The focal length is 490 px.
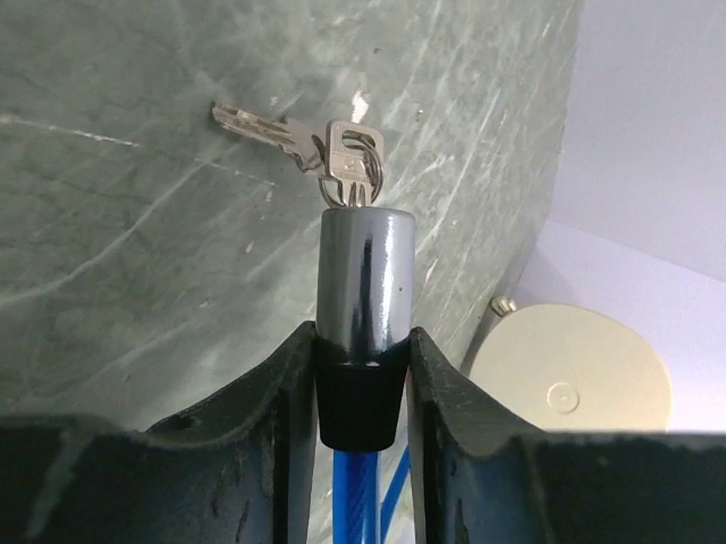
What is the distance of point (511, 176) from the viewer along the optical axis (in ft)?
1.469

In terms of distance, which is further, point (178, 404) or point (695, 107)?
point (695, 107)

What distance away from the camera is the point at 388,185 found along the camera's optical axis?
0.709 feet

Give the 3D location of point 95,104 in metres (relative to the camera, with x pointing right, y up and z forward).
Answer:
(-0.048, 0.030, 0.090)

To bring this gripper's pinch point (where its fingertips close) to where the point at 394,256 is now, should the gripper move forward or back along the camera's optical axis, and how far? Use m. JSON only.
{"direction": "back", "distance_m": 0.028}

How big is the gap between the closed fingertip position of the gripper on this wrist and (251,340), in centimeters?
4.3

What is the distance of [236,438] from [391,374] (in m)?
0.063

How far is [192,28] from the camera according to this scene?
0.331 feet

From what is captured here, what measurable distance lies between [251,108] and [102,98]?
0.040m

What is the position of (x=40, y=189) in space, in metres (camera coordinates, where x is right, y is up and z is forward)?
(-0.056, 0.014, 0.087)

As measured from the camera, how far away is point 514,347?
617mm

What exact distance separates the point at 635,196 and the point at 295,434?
0.771 metres

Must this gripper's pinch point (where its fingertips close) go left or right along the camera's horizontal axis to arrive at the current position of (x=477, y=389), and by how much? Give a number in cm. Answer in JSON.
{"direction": "right", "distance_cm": 2.1}

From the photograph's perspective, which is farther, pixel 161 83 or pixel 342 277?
pixel 342 277

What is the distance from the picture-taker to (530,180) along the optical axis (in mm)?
554

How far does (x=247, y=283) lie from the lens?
15.3 centimetres

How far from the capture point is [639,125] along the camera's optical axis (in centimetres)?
56.0

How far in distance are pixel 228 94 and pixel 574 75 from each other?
0.523 metres

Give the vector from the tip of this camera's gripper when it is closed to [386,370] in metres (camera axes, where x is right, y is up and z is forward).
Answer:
(0.005, -0.006, -0.027)

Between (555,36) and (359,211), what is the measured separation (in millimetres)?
351

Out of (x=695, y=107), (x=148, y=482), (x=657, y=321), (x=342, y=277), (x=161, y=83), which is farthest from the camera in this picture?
(x=657, y=321)

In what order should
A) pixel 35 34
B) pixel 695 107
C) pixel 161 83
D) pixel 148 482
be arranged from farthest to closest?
pixel 695 107
pixel 161 83
pixel 35 34
pixel 148 482

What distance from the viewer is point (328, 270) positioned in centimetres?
12.2

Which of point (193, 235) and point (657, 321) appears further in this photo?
point (657, 321)

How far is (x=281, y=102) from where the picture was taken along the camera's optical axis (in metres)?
0.133

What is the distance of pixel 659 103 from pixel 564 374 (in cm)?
32.6

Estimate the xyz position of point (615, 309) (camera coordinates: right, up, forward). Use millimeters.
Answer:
(470, -71, 887)
